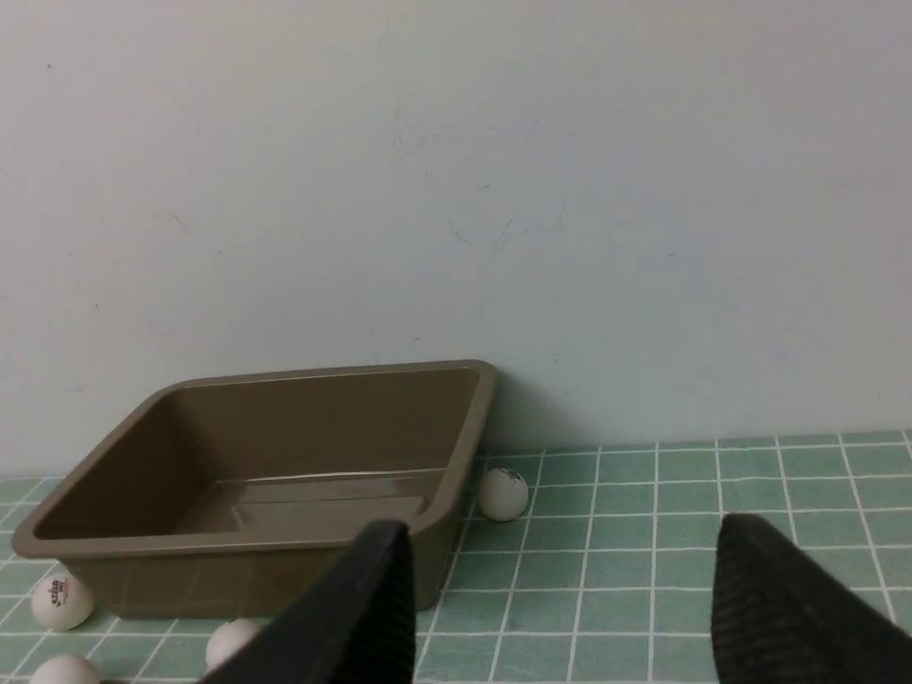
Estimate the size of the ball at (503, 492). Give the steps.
Real size ≈ 3.9 cm
Opposite edges: (503, 468), (503, 521)
Size in the image = 521 − 468 = 53 px
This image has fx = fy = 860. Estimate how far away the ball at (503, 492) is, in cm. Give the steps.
Distance from the camera = focal length × real size ÷ size in the image = 860 × 3.9 ÷ 53 = 63.3 cm
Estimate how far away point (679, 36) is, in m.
0.568
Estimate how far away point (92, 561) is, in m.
0.556
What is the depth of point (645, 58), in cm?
57.8
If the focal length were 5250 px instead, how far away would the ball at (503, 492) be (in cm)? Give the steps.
Distance from the camera = focal length × real size ÷ size in the image = 5250 × 3.9 ÷ 53 = 386.3 cm
